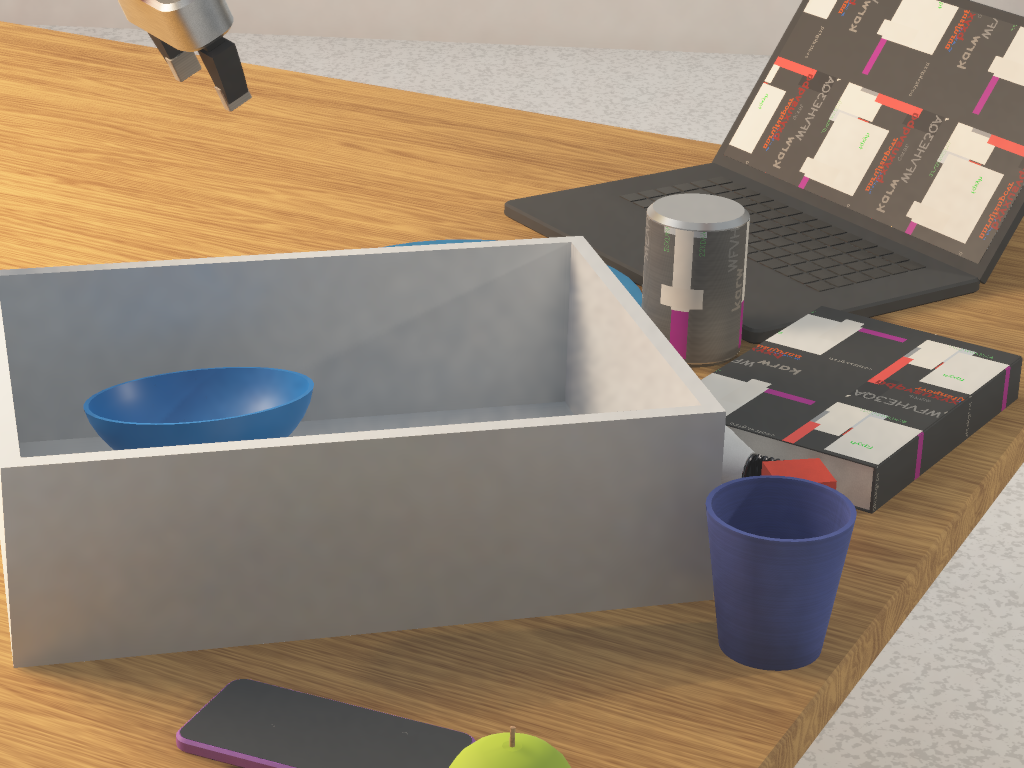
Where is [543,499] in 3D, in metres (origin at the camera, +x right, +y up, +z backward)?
(0.018, -0.065, -1.300)

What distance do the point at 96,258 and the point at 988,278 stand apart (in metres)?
0.715

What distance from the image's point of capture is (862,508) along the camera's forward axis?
146.8 centimetres

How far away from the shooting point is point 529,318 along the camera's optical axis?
5.169 ft

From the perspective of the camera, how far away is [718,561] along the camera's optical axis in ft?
4.158

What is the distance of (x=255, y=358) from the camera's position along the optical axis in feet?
5.046

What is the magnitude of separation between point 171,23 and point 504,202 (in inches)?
16.81

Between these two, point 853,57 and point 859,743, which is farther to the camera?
point 859,743

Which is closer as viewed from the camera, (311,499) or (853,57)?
(311,499)

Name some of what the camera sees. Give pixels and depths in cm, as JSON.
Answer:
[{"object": "book", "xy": [863, 398], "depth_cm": 155.1}, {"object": "cup", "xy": [775, 574], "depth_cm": 124.6}]

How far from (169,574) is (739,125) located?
3.184 ft

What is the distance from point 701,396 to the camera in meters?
1.325

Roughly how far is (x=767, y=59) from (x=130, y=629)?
12.336 feet

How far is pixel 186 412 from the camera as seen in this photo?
147.3 cm

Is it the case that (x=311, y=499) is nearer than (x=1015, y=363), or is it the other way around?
(x=311, y=499)

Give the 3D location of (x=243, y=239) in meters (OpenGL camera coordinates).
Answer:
(-0.220, 0.118, -1.903)

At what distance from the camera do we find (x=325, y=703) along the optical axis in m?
1.219

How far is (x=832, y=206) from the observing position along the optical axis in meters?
1.969
